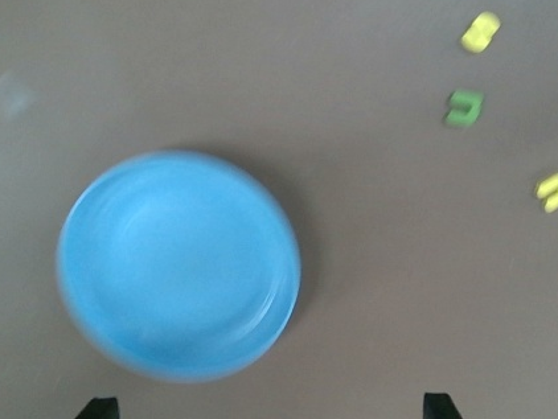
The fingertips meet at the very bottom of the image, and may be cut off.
In this wrist-cam shot, is the blue plate at 179,265 on the left or the right side of the fingers?
Options: left | right
Answer: left
how much further forward from the gripper tips to the blue plate at 179,265
Options: 13.5cm | 118.8cm | 57.5cm | 27.9cm
Answer: 27.9cm
